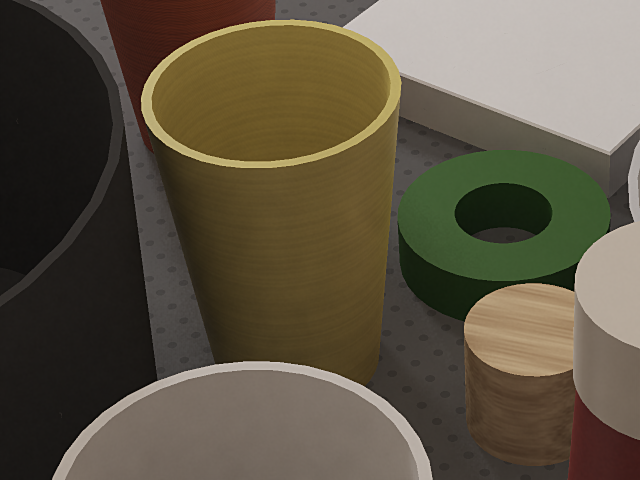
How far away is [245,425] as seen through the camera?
46.4 centimetres

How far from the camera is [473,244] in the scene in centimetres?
60.7

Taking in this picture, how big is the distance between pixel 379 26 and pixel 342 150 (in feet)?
0.681

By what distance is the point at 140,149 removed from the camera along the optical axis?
69.2 centimetres

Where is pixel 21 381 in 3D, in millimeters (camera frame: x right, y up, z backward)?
(-74, -35, -467)

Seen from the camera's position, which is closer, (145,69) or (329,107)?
(329,107)

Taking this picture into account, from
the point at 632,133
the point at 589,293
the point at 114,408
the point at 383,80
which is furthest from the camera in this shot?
the point at 632,133

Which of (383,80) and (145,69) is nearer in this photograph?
(383,80)

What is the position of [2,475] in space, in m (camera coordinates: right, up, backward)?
(-0.080, -0.059, -0.476)

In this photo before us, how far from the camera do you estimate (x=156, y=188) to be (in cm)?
67.3

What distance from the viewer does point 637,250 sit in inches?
10.57

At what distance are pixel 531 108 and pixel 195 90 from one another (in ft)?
0.491

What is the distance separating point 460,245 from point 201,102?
0.101 metres

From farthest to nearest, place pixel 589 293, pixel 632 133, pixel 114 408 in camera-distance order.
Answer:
pixel 632 133, pixel 114 408, pixel 589 293

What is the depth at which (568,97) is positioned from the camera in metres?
0.665

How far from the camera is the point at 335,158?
510 millimetres

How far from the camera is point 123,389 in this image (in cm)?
51.6

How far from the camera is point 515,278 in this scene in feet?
1.943

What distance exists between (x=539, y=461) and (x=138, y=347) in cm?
12.3

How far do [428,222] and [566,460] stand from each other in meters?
0.101

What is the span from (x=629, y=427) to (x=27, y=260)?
1.287 ft

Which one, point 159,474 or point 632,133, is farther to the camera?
point 632,133

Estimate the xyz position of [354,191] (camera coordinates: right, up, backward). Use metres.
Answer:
(0.010, 0.013, -0.523)
